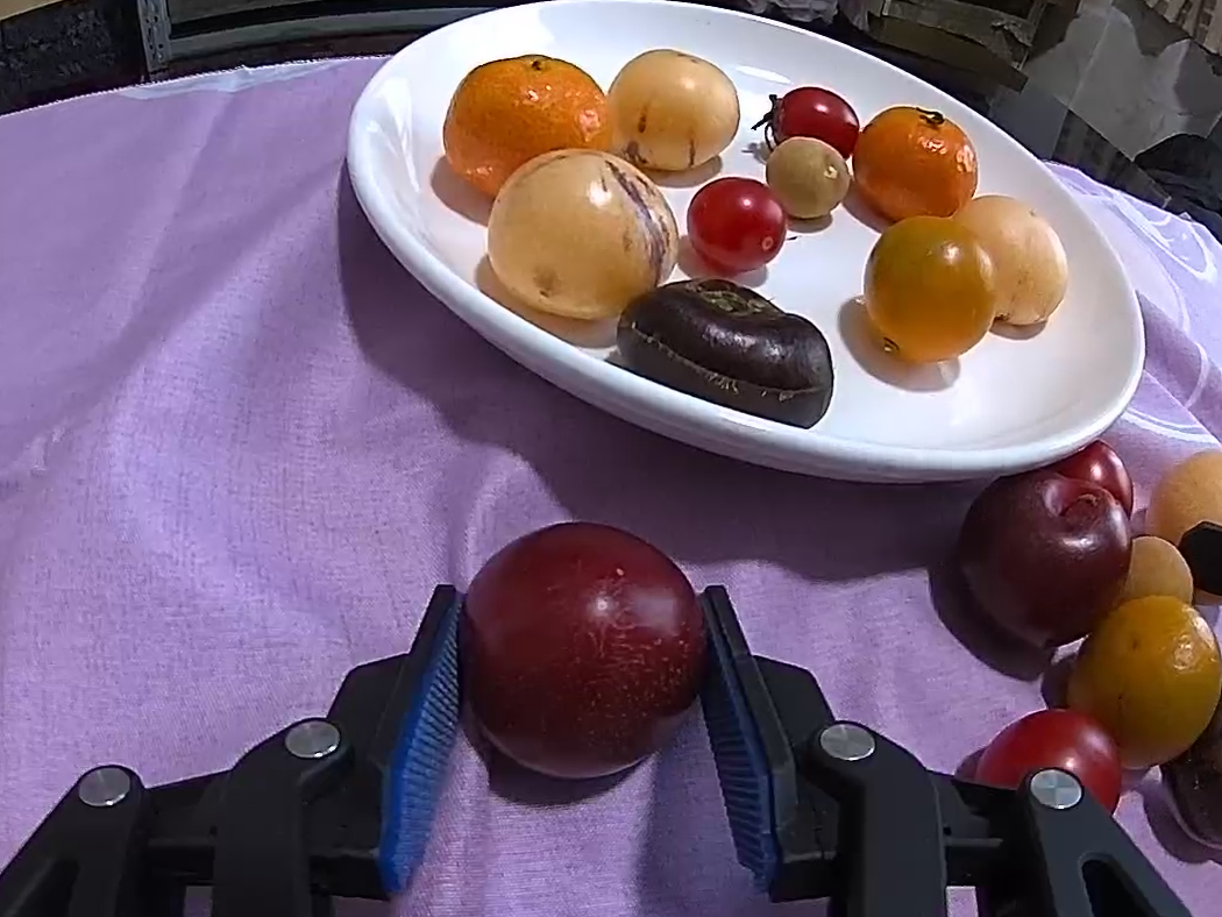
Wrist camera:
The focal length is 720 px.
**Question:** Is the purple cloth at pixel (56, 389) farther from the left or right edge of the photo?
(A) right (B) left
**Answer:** A

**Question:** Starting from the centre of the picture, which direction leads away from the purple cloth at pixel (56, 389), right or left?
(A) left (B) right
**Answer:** B

